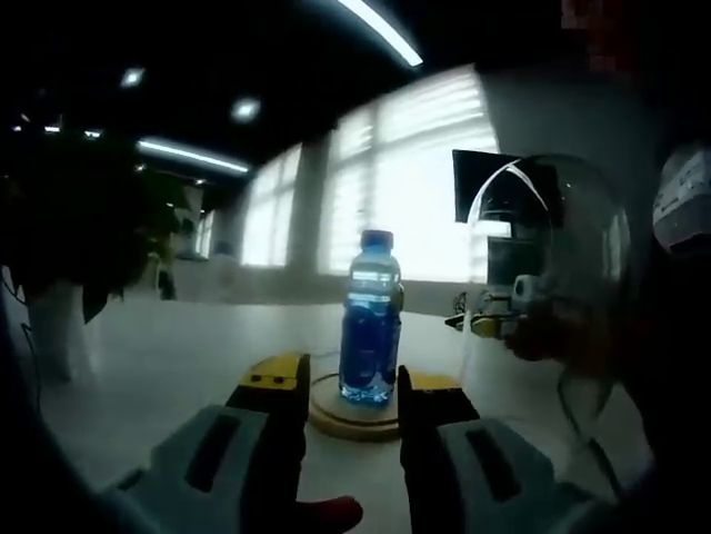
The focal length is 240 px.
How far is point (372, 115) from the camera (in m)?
2.20
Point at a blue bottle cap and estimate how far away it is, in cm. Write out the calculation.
Location: (371, 238)
Edge pixels: (361, 238), (392, 240)
Size in pixels = sqrt((392 - 361)^2 + (240 - 238)^2) = 31 px
True size: about 3.7 cm
Depth = focal length * true size / size in pixels = 240 * 3.7 / 31 = 28.6 cm
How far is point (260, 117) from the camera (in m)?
2.70
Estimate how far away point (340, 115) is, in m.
2.57
